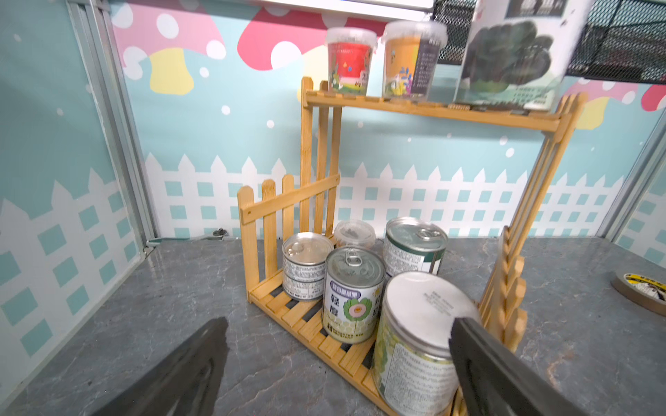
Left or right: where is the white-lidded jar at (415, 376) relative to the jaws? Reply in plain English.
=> Relative to the end effector, the white-lidded jar at (415, 376) falls on the right.
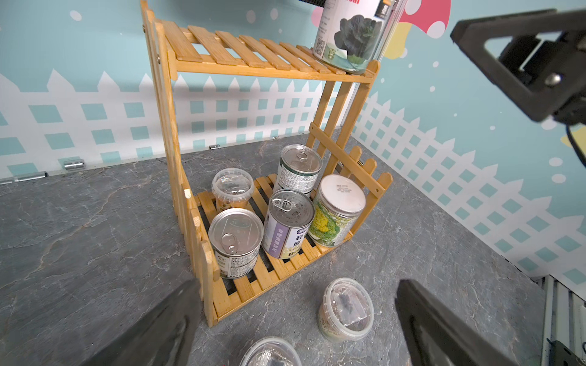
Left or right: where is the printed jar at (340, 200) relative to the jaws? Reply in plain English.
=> Relative to the end effector, the printed jar at (340, 200) falls on the right.
